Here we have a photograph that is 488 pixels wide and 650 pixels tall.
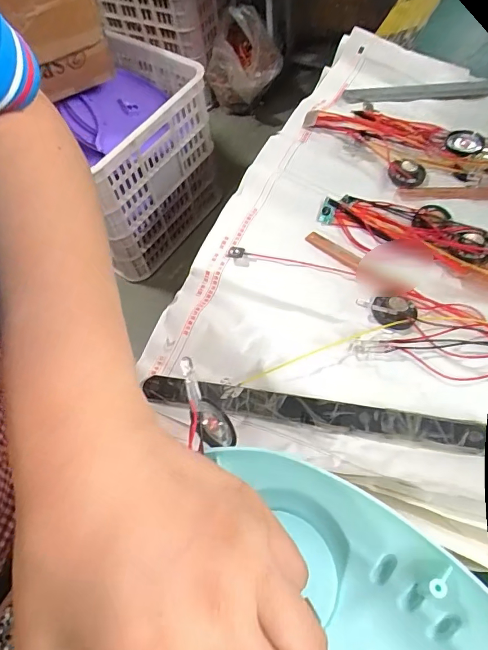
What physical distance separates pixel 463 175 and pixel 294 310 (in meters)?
0.177

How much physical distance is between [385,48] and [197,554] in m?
0.478

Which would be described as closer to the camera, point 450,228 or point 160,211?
point 450,228

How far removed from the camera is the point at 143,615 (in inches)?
4.84

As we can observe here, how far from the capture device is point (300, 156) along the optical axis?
1.159 feet

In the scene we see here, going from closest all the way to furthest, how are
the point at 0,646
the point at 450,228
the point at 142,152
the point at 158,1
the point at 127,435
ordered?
the point at 127,435, the point at 0,646, the point at 450,228, the point at 142,152, the point at 158,1

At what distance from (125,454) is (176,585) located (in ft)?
0.145

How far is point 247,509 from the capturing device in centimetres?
15.8

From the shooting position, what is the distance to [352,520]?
18.6 cm

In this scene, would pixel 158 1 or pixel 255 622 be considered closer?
pixel 255 622

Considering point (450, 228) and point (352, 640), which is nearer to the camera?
point (352, 640)

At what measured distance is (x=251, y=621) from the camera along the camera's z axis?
13.3 cm

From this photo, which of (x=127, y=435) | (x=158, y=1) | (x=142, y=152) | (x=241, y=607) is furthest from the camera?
(x=158, y=1)

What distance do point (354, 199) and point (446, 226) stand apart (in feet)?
0.224

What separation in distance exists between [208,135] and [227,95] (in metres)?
0.482

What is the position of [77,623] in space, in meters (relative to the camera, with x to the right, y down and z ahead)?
(-0.048, 0.087, 0.124)

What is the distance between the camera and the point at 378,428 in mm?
256

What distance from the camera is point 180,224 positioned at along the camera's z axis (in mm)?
1228

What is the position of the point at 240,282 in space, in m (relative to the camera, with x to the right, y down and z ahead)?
(-0.003, -0.030, 0.309)

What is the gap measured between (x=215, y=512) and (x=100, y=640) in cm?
4.9

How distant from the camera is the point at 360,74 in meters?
0.434

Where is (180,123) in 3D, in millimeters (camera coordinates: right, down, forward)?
(-150, -476, 1045)

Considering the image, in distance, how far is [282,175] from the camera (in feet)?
1.110
